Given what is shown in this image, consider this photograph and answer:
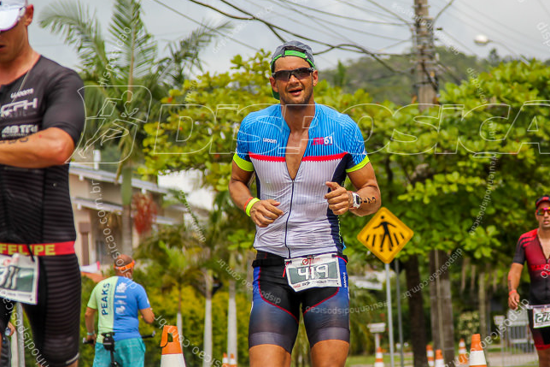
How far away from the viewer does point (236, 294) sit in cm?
3447

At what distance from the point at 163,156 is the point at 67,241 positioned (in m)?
11.9

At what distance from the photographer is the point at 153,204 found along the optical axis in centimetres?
3346

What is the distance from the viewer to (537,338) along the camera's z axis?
8.85 metres

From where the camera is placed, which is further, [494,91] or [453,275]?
[453,275]

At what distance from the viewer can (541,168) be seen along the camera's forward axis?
625 inches

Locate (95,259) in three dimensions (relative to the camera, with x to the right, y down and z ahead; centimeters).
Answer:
(-463, 196, 2547)

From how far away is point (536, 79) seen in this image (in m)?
15.3

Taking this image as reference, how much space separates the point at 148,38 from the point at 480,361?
13.9 metres

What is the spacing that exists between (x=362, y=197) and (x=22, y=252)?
6.15 ft

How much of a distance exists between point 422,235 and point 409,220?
0.34m

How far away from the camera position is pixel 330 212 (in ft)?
17.6

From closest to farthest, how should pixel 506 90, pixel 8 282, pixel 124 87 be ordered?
pixel 8 282
pixel 506 90
pixel 124 87

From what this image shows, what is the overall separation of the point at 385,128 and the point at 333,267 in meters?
10.7

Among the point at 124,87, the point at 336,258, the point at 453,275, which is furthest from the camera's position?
the point at 453,275

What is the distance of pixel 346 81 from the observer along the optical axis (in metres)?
25.1

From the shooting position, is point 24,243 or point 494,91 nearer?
point 24,243

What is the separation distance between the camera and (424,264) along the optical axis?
25.7 metres

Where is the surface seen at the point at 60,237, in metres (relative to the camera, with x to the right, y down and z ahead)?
(-0.90, 0.23, 4.15)

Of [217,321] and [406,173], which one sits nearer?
[406,173]

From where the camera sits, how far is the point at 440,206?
53.7ft

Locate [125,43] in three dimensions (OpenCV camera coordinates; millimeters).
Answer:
(-3095, -2917, 20325)

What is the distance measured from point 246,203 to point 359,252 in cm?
1223
